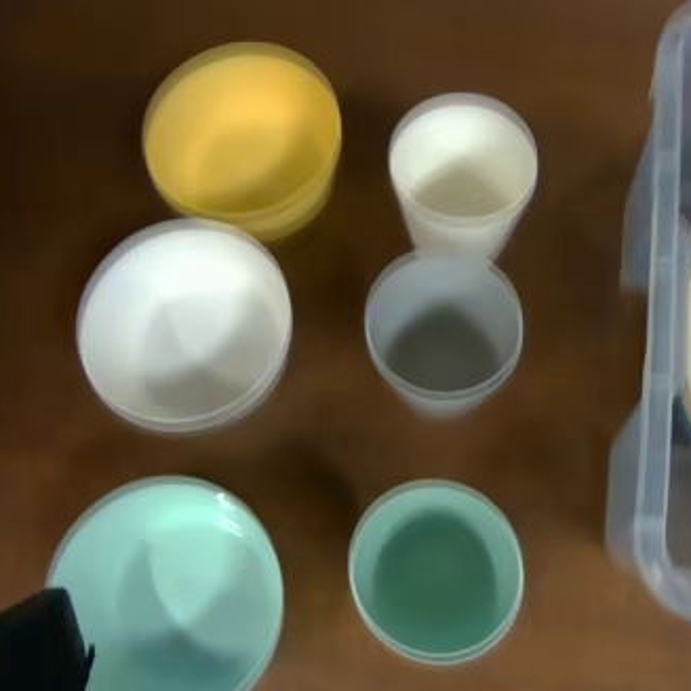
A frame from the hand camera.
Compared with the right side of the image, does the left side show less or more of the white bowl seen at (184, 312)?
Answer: More.
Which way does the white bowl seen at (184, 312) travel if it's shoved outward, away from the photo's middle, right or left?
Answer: Left.
